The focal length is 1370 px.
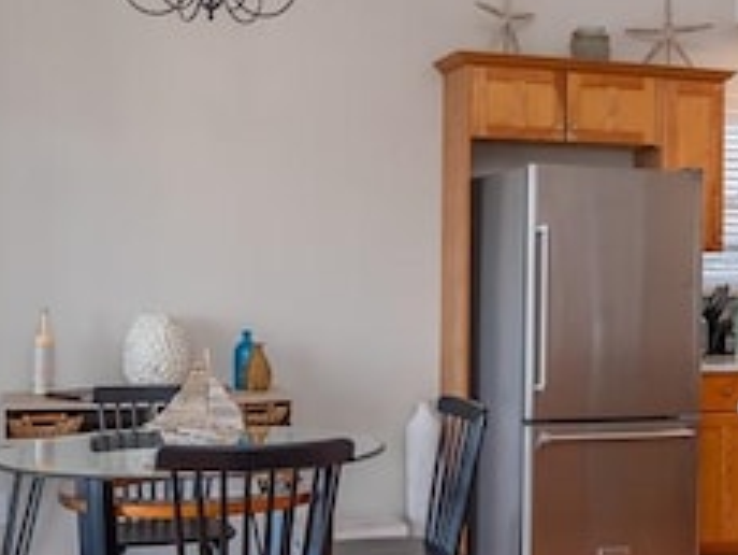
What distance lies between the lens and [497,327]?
5682 millimetres

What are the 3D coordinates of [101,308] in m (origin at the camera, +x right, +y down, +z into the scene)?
(-1.04, 0.12, 5.69)

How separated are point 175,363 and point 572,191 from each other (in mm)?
1669

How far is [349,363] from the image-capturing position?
5939 millimetres

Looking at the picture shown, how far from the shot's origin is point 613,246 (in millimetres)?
5448

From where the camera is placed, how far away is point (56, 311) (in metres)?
5.64

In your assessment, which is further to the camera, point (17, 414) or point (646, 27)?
point (646, 27)

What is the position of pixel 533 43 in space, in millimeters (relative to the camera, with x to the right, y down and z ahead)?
(740, -1052, 6124)

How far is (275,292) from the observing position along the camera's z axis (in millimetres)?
5860

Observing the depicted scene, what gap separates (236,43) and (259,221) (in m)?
0.74

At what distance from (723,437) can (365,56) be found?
7.40 ft

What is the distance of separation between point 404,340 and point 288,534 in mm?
2584

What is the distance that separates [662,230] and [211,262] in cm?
186

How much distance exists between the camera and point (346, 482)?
5.93m

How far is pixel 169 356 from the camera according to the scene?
17.8ft

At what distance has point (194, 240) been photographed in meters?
5.78

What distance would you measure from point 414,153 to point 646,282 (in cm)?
120

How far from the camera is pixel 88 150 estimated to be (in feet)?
18.6

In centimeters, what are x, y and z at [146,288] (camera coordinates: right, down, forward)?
(-88, 4, 572)
